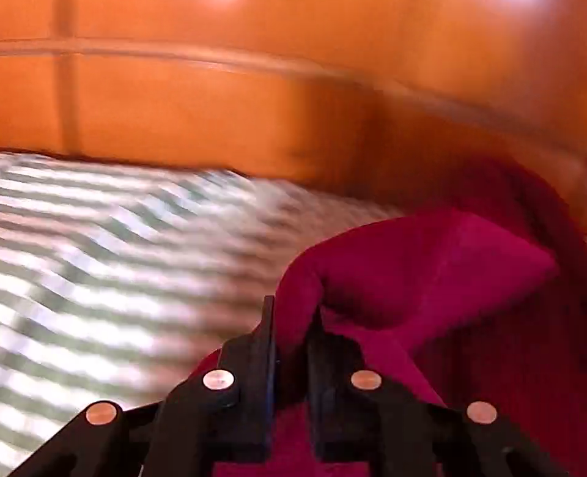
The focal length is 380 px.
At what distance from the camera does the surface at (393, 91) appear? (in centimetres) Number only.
42.1
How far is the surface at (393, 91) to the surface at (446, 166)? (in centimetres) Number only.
13.7
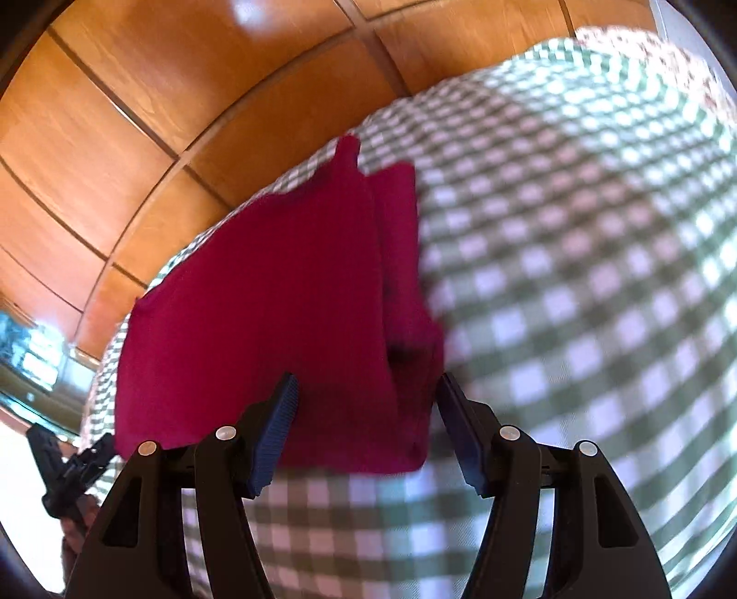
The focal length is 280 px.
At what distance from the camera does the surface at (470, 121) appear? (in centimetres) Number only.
22.7
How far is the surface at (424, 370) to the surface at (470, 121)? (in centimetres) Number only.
25.1
